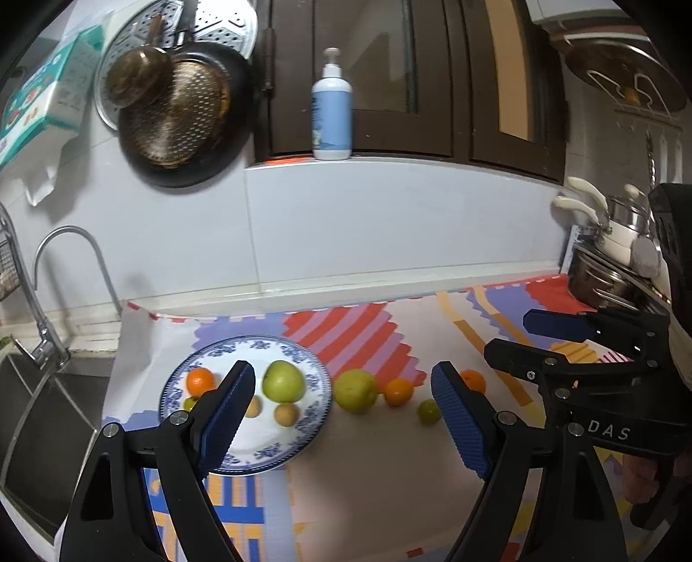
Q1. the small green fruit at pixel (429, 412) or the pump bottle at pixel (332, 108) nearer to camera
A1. small green fruit

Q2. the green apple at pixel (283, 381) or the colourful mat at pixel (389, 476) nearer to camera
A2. colourful mat

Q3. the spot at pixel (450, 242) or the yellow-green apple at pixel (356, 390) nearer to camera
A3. yellow-green apple at pixel (356, 390)

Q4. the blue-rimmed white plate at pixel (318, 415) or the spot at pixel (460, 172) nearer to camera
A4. blue-rimmed white plate at pixel (318, 415)

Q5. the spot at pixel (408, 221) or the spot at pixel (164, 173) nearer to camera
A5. spot at pixel (164, 173)

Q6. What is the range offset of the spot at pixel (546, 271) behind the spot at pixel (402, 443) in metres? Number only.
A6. 0.276

